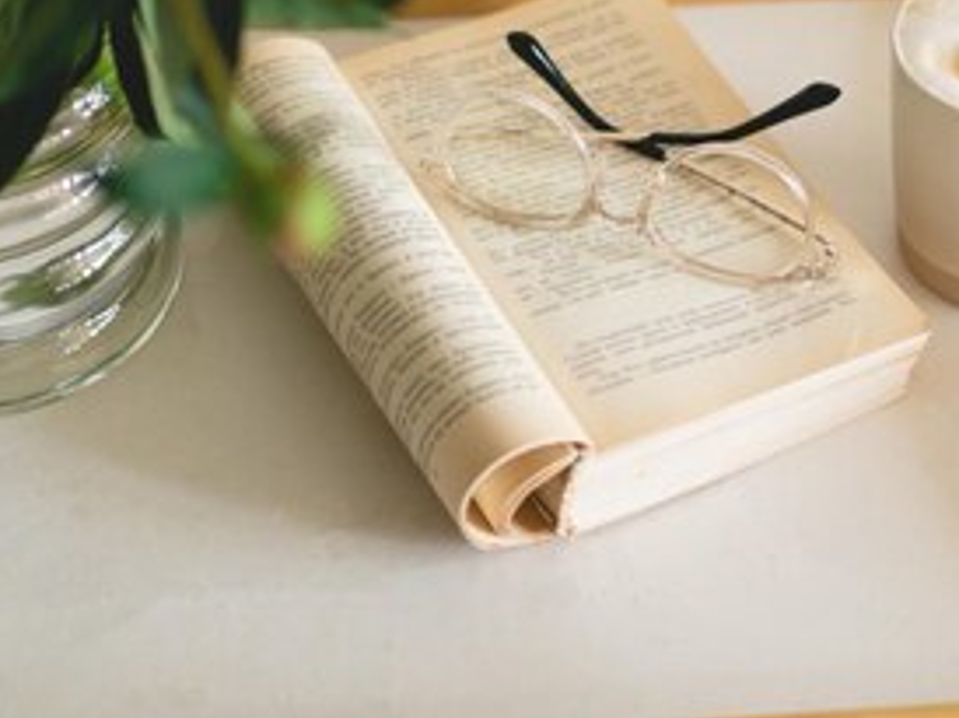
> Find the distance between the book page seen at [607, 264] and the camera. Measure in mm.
1220 millimetres
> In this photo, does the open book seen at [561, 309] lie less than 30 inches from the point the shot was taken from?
No
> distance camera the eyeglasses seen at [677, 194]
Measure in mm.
1248 millimetres
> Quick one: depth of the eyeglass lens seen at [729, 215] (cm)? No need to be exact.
124 centimetres
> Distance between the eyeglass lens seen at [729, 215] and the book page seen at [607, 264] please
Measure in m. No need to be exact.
0.05 metres
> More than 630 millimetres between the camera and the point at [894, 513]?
Yes
